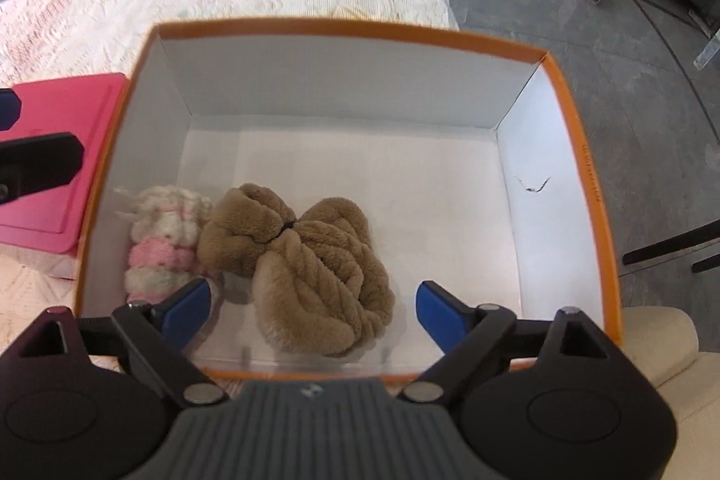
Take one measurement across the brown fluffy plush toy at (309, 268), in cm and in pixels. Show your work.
Physical span ≈ 12.5 cm
Edges: (239, 187), (371, 341)
Span in the image = sqrt((371 - 239)^2 + (341 - 187)^2) = 203 px
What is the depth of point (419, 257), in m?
0.279
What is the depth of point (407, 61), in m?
0.251
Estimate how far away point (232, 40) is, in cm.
23.4
